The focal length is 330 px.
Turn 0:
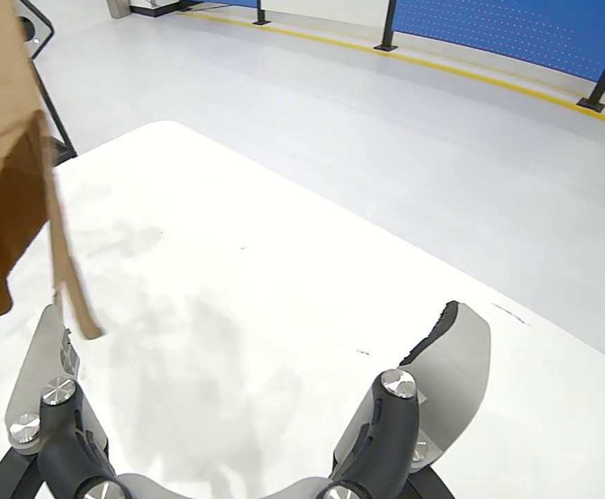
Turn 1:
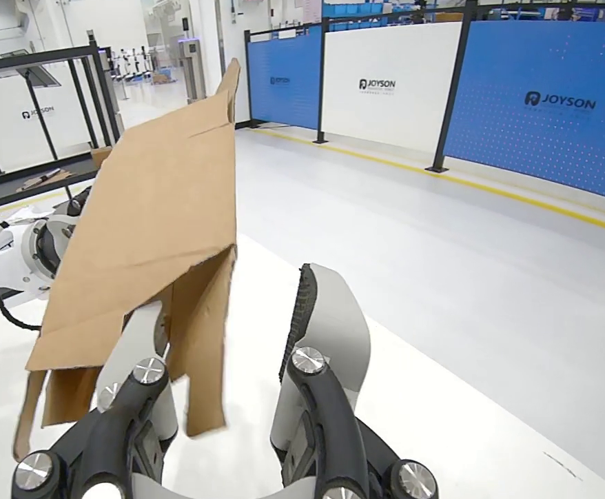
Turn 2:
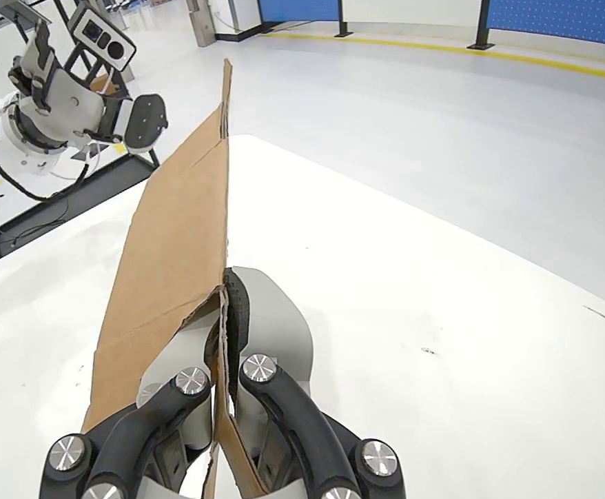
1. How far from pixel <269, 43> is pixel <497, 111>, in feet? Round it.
9
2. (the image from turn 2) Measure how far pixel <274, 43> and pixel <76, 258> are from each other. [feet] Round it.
12
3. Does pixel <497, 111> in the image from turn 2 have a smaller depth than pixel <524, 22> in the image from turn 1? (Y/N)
Y
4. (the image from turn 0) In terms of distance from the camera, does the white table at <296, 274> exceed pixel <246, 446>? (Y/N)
Y
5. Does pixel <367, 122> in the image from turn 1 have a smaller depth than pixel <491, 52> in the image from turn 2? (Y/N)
N
